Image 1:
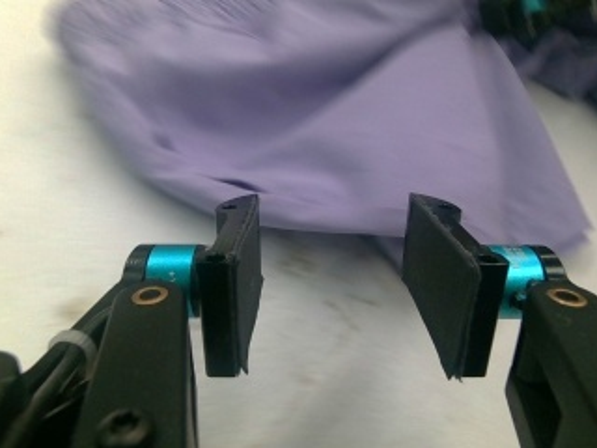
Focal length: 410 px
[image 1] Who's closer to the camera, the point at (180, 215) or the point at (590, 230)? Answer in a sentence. The point at (180, 215) is nearer the lens.
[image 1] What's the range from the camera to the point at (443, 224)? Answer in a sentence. The camera is 4 inches from the point at (443, 224).
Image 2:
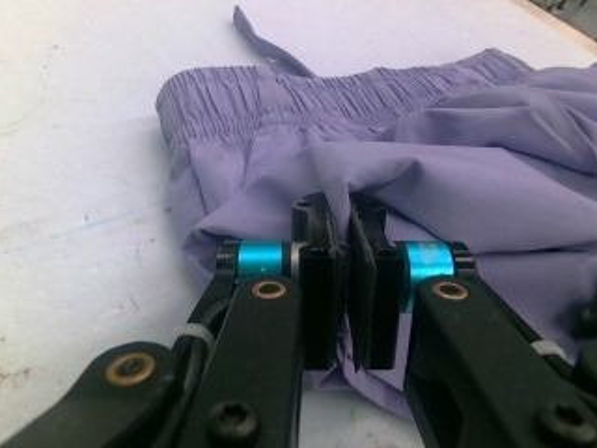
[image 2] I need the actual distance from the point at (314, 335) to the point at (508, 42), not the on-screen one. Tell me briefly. ~14 inches
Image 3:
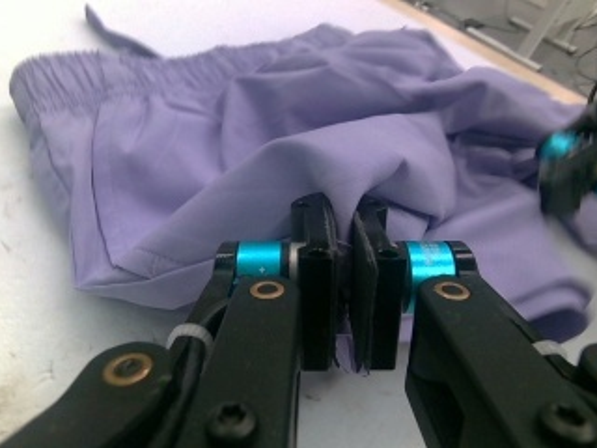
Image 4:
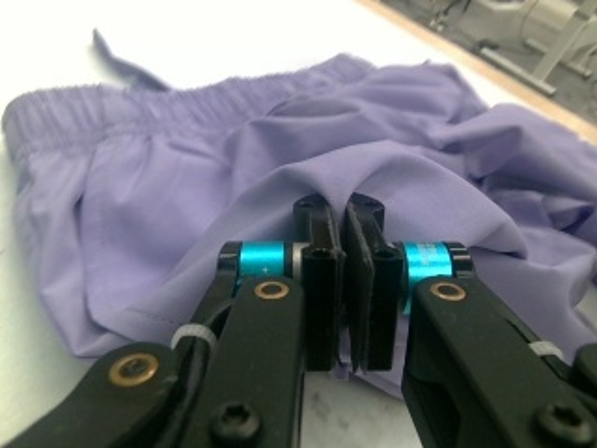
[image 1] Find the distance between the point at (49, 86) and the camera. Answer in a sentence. It's roughly 8 inches from the lens.
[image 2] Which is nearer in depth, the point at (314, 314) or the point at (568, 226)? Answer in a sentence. That's the point at (314, 314).
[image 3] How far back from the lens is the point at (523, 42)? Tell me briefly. Roughly 100 inches from the viewpoint.
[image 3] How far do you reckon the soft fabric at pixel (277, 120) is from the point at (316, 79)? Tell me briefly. ~1 inch
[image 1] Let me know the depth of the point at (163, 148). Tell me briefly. 7 inches or so.
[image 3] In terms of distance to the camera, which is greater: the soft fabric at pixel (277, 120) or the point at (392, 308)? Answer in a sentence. I'd go with the soft fabric at pixel (277, 120).
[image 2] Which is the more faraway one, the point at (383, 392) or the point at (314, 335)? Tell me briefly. The point at (383, 392), I'd say.
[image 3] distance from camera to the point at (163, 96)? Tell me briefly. Close to 8 inches.
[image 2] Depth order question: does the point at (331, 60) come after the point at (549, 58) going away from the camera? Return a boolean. False
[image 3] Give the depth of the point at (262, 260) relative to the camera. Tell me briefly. Depth: 3 inches.
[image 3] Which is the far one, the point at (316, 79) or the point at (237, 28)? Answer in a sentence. I think the point at (237, 28).
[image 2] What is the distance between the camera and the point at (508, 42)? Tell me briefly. Roughly 14 inches from the viewpoint.
